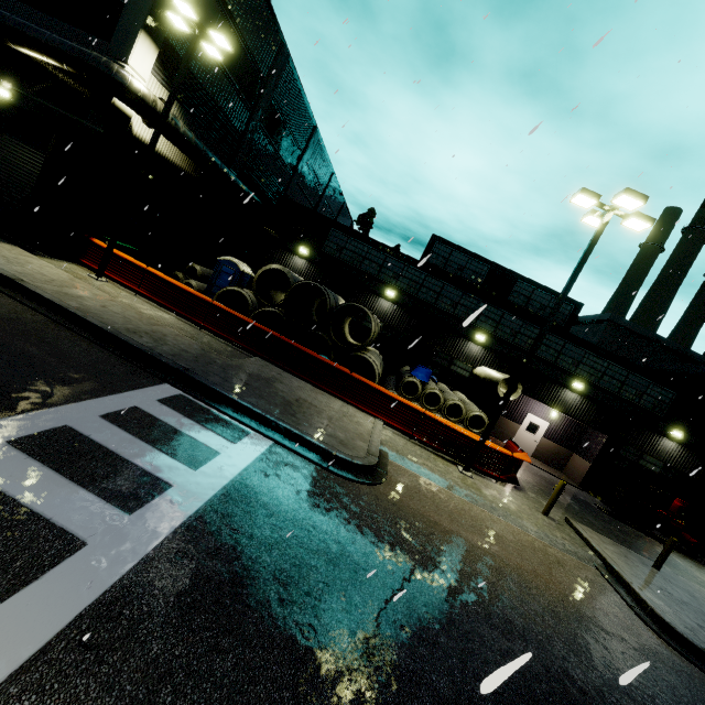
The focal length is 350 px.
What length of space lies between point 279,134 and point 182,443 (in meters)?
24.6

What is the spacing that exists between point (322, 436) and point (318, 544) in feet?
11.7

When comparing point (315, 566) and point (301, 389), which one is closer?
point (315, 566)

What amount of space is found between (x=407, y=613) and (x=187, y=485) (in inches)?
142

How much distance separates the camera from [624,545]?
1324 cm

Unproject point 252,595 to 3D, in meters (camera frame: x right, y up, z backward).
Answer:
(-1.14, -2.77, -4.02)

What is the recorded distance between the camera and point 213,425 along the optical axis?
288 inches

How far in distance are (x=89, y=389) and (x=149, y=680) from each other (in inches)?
203

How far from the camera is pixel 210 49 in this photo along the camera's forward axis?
13.5 m

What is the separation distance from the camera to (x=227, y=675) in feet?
10.3

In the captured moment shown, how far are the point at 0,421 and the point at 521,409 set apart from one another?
24.1 meters

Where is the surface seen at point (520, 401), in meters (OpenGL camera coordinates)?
(10.89, -3.18, -22.84)

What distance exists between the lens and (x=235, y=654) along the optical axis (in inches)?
131

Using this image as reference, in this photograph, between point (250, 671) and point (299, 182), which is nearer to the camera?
point (250, 671)

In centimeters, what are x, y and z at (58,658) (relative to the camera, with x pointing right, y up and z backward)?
(-226, -235, -271)

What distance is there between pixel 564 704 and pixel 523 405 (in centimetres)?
1999

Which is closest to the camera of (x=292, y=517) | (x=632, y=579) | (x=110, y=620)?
(x=110, y=620)

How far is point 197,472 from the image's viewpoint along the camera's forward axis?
5.64m

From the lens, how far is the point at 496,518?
999cm

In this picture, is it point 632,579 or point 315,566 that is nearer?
point 315,566

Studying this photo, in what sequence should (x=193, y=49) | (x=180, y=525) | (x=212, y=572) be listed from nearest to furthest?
(x=212, y=572), (x=180, y=525), (x=193, y=49)

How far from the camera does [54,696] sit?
8.22 feet

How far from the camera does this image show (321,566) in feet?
16.2
